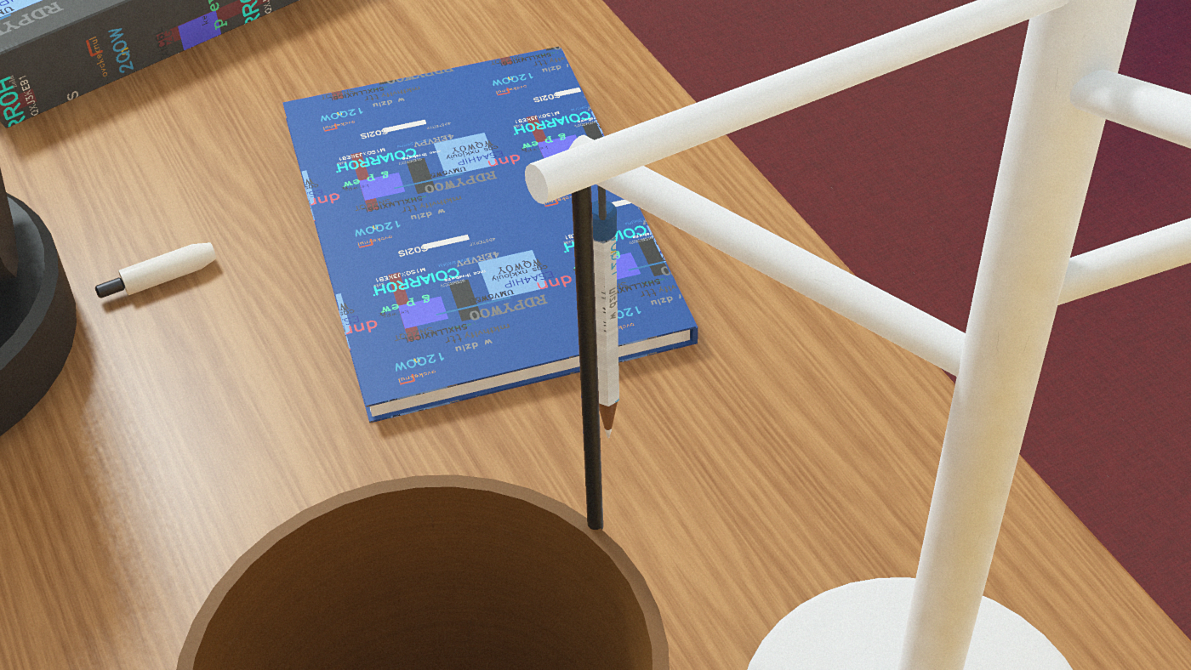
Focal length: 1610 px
does the pencil at x=606, y=311 sit further than 100 centimeters away from the lens
no
Distance of the book at x=465, y=233 from the lens (centimetres)?
The camera depth at the book at x=465, y=233 is 65 centimeters.
Estimate the camera's range to the plug at x=159, y=269. Measure in centimetres.
From the lens, the plug at x=159, y=269 is about 64 centimeters away.
Give me the range from the camera to the surface at x=886, y=102. Measure in centimetres.
The camera sees the surface at x=886, y=102 at a depth of 222 centimeters.
Ranking the surface at x=840, y=74 and the surface at x=1016, y=619 by distance from the camera, which comes out farther?
Between the surface at x=840, y=74 and the surface at x=1016, y=619, the more distant from the lens is the surface at x=1016, y=619.
Pick the nearer of the surface at x=1159, y=388 and the surface at x=623, y=630.
Comparing the surface at x=1159, y=388 and the surface at x=623, y=630, the smaller distance from the camera belongs to the surface at x=623, y=630.
Tell me the distance from the camera to the surface at x=669, y=292. Measure in centimetres.
The depth of the surface at x=669, y=292 is 63 centimeters.
What is the depth value of the surface at x=59, y=326 (centimetres)?
From the look of it, the surface at x=59, y=326 is 61 centimeters from the camera.
